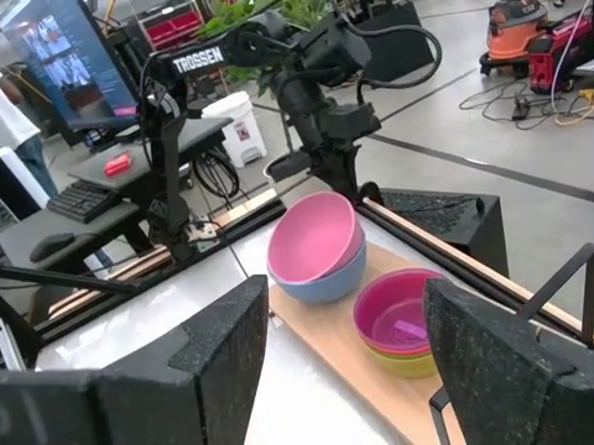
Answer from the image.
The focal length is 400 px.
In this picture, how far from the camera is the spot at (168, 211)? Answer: The depth of the spot at (168, 211) is 849mm.
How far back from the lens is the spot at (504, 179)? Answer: The scene depth at the spot at (504, 179) is 2297mm.
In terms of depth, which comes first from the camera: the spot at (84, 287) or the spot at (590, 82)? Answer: For the spot at (84, 287) versus the spot at (590, 82), closer to the camera is the spot at (84, 287).
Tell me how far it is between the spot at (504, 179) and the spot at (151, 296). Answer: From the spot at (504, 179) to the spot at (151, 296) it is 2126mm.
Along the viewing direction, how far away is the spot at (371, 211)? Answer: In this image, the depth of the spot at (371, 211) is roughly 830mm.
